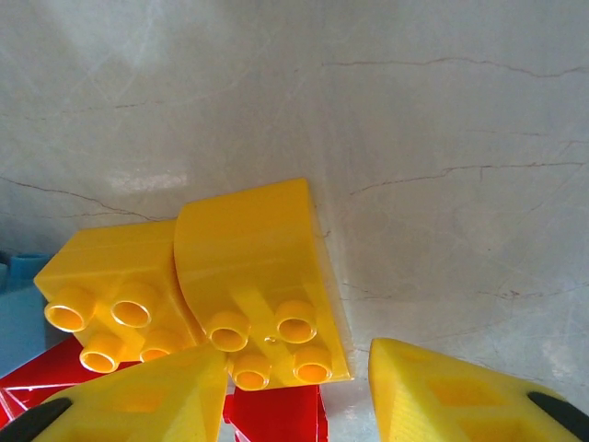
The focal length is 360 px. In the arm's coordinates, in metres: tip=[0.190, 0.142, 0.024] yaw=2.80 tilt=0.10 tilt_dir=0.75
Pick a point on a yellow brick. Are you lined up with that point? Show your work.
Yellow brick: at (259, 285)
Spot straight below the gripper: (296, 358)
Offset right in the picture ≈ -0.007 m
Offset up in the picture ≈ 0.027 m
Picture right, in the arm's axes = (cos(yaw), sin(yaw)) = (cos(2.80), sin(2.80)) = (-0.942, 0.335)
Picture up, in the arm's axes = (-sin(yaw), cos(yaw)) = (-0.335, -0.942)
Move = offset right × picture right + offset up × picture up = -0.007 × (-0.942, 0.335) + 0.027 × (-0.335, -0.942) = (-0.002, -0.028) m
Goal = tip + move = (0.190, 0.142) + (-0.002, -0.028) = (0.188, 0.114) m
Distance to move = √((-0.002)² + (-0.028)²) = 0.028 m
Lined up (within 0.02 m)? 0.028 ≥ 0.02, so no
